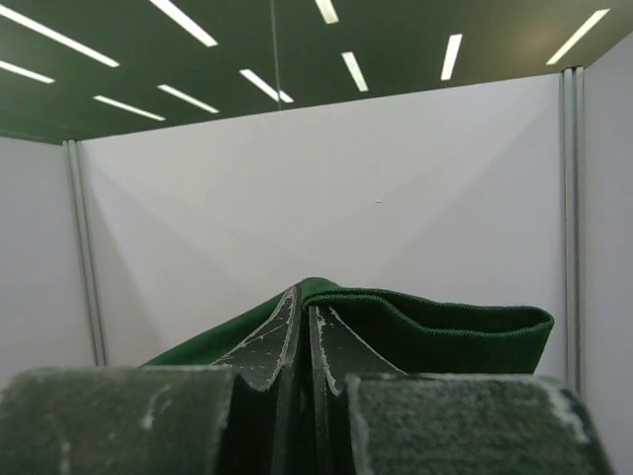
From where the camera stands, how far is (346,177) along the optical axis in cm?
88.4

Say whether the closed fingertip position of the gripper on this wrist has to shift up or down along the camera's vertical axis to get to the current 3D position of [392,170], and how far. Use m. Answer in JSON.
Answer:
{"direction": "up", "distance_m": 0.176}

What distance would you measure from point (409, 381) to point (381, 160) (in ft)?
2.824

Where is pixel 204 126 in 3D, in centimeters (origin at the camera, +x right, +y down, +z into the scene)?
(-27.5, -28.1, 94.6)

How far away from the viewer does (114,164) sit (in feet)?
3.358

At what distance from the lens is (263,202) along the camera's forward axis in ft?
3.078

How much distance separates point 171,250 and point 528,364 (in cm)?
99.5

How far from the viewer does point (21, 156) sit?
92.2 cm

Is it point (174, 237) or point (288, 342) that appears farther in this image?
point (174, 237)

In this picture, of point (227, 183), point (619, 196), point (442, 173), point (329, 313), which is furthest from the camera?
point (227, 183)

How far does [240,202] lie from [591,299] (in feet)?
2.558

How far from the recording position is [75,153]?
3.434ft

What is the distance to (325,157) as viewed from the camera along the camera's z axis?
888 millimetres

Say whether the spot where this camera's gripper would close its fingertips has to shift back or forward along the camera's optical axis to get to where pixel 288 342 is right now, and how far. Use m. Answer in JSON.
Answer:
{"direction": "back", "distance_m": 0.059}

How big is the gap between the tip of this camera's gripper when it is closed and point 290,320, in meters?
0.044

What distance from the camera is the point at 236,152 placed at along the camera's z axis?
0.935 m

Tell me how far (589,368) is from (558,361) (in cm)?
7.3

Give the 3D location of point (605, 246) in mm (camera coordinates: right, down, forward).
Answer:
(517, 11, 684)

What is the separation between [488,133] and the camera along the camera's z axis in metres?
0.805

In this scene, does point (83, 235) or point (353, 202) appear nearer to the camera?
point (353, 202)

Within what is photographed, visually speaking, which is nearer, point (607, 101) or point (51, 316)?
point (607, 101)

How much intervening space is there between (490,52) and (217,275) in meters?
1.613

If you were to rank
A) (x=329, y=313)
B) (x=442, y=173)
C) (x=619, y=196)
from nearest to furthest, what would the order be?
1. (x=329, y=313)
2. (x=619, y=196)
3. (x=442, y=173)

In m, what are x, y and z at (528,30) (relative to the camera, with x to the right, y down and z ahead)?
(0.912, -0.905, 1.646)

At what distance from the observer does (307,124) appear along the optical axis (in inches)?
34.89

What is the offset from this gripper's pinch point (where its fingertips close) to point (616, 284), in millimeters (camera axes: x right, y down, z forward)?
(516, 54, 504)

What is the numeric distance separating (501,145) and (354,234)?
363mm
